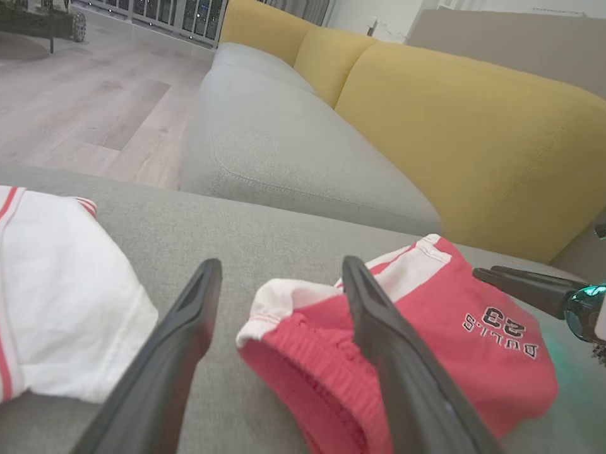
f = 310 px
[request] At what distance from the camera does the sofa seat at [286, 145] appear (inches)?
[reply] roughly 24.9 in
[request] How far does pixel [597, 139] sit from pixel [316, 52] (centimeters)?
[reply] roughly 170.0 cm
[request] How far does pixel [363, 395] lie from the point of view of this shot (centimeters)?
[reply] roughly 14.0 cm
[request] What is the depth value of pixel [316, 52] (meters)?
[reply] roughly 1.933 m
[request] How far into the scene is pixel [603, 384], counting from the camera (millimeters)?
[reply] roughly 318 mm
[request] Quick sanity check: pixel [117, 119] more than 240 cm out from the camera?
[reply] no
